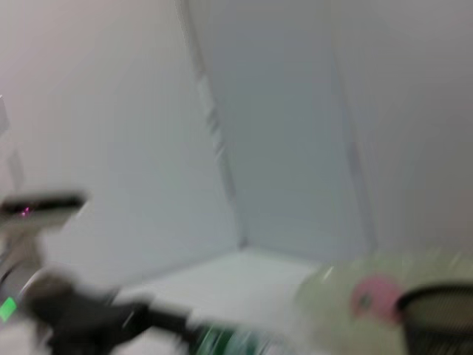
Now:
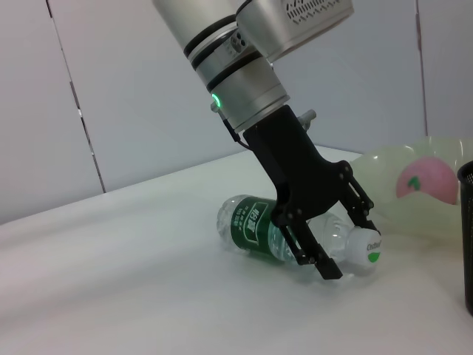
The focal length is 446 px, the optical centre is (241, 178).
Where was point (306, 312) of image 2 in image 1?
out of view
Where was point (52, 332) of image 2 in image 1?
out of view
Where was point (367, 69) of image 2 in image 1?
[315, 185]
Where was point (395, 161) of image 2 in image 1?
[347, 277]
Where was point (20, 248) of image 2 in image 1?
out of view
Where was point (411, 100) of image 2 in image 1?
[357, 215]
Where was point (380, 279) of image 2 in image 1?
out of view
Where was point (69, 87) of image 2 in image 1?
hidden
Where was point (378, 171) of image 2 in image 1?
[331, 289]
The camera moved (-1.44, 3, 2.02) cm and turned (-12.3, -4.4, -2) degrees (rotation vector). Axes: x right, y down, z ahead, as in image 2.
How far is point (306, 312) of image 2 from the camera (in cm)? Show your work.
In image 1: out of view, so can't triangulate
Estimated depth ≈ 37.2 cm
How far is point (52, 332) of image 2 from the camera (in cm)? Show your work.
In image 1: out of view, so can't triangulate
Estimated depth ≈ 41.9 cm
